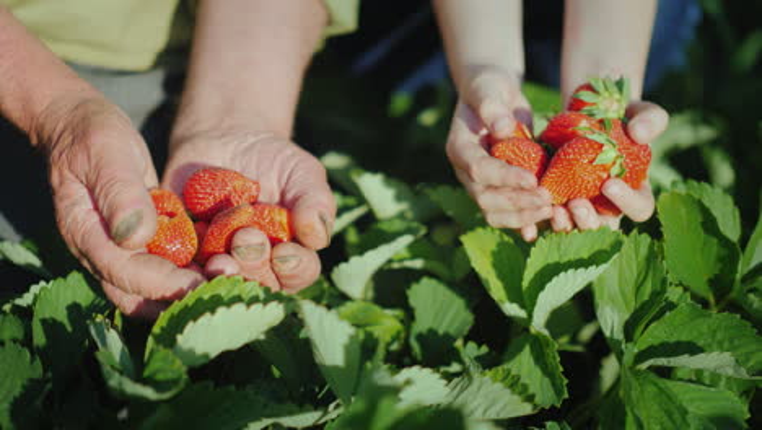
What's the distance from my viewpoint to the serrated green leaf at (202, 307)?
48.7 centimetres
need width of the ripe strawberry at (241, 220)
2.9 centimetres
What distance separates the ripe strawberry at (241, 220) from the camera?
56.6 centimetres
